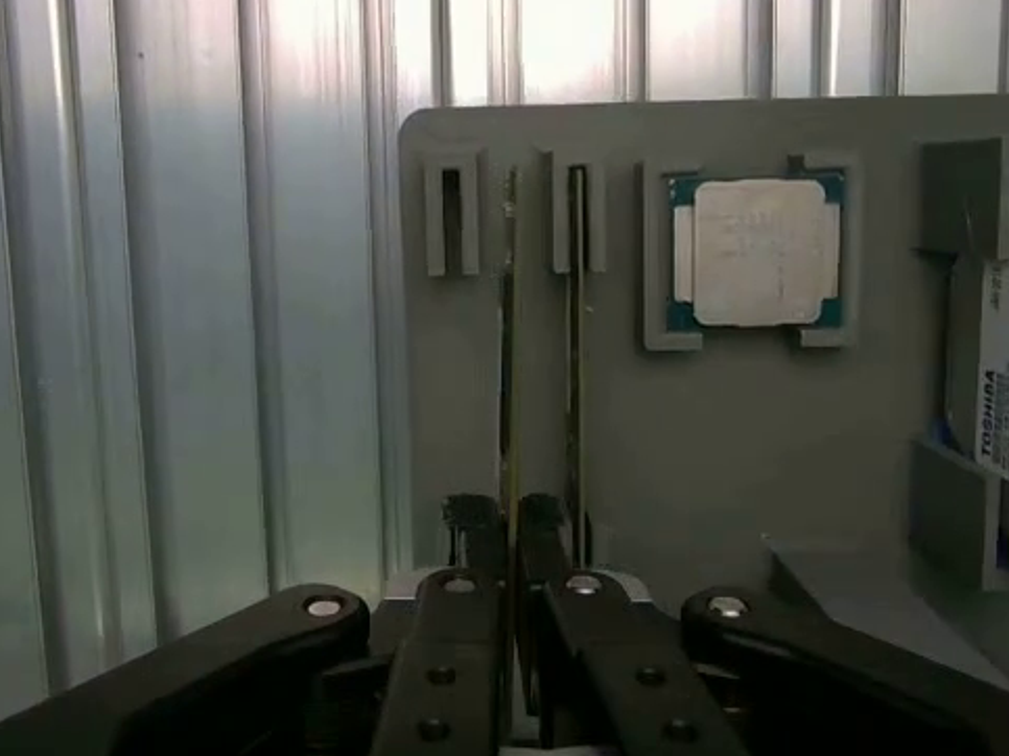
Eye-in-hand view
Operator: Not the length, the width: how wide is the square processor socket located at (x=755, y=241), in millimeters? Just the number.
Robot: 48
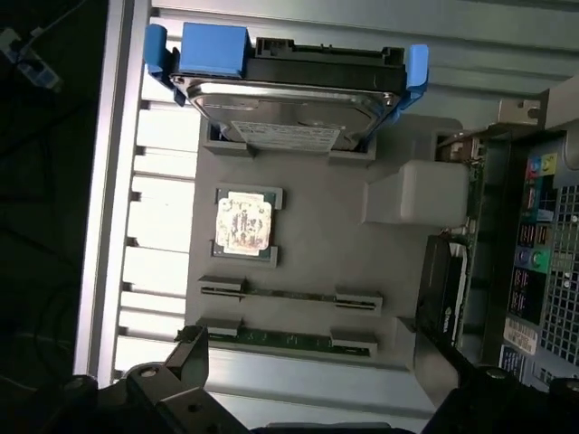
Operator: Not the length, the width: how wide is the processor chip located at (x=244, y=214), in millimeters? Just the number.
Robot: 43
